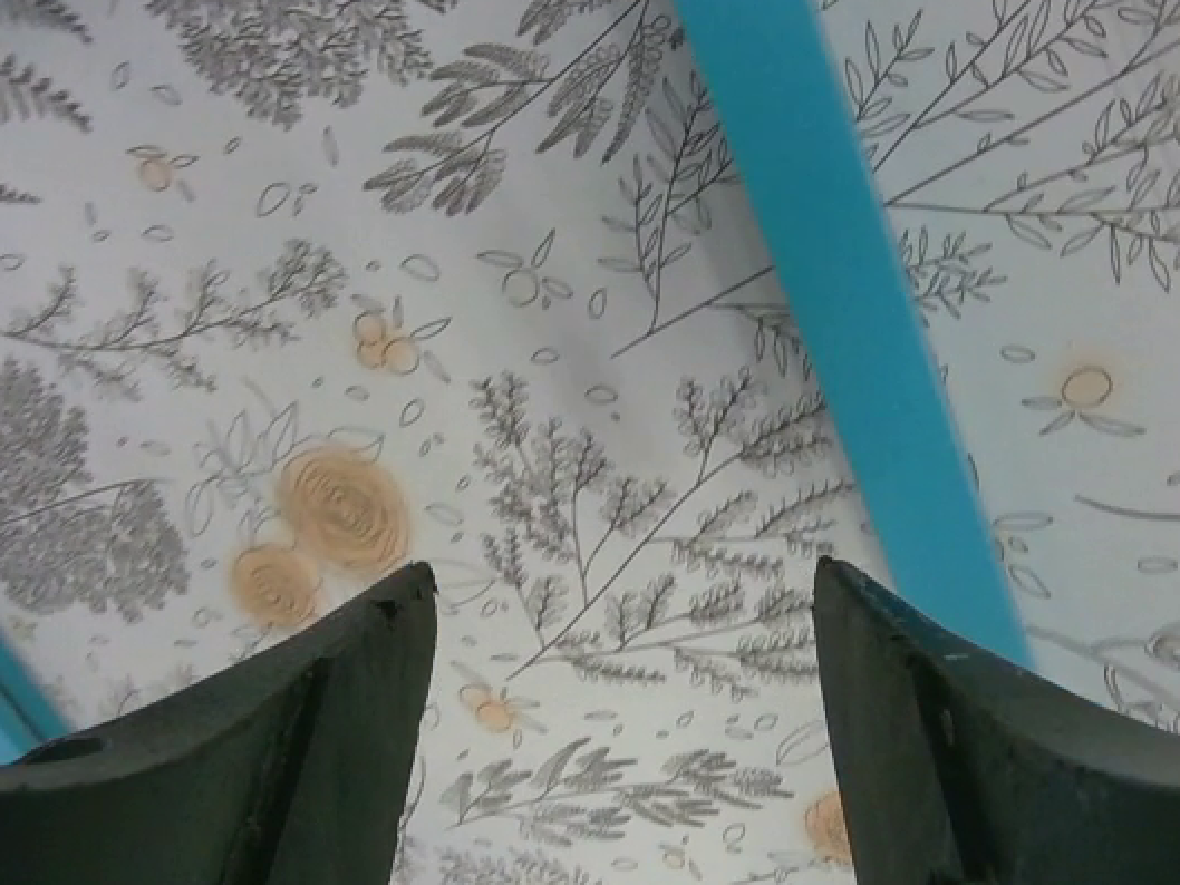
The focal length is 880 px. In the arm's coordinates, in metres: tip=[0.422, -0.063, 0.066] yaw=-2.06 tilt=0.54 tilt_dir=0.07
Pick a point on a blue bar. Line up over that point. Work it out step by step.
Blue bar: at (746, 3)
Where the gripper would land: (697, 466)
Gap right in the picture ≈ 0.008 m
Gap up in the picture ≈ 0.091 m
Picture right, in the arm's axes = (cos(yaw), sin(yaw)) = (cos(-2.06), sin(-2.06)) = (-0.470, -0.883)
Picture up, in the arm's axes = (-sin(yaw), cos(yaw)) = (0.883, -0.470)
Move = gap right × picture right + gap up × picture up = 0.008 × (-0.470, -0.883) + 0.091 × (0.883, -0.470) = (0.077, -0.050) m
Target = tip + move = (0.422, -0.063) + (0.077, -0.050) = (0.499, -0.113) m
Distance to move = √(0.077² + (-0.050)²) = 0.092 m
Already lined up (within 0.02 m)? 0.092 ≥ 0.02, so no
